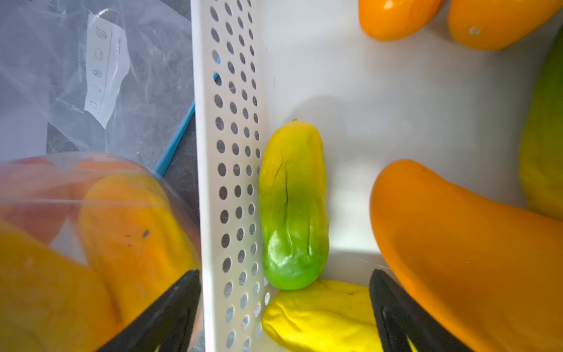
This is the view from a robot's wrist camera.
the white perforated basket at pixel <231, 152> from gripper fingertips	0.08 meters
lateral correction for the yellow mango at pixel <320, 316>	right
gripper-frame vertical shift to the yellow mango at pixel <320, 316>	down: 0.05 meters
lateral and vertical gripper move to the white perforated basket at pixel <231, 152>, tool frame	left: 0.04 meters and up: 0.04 meters
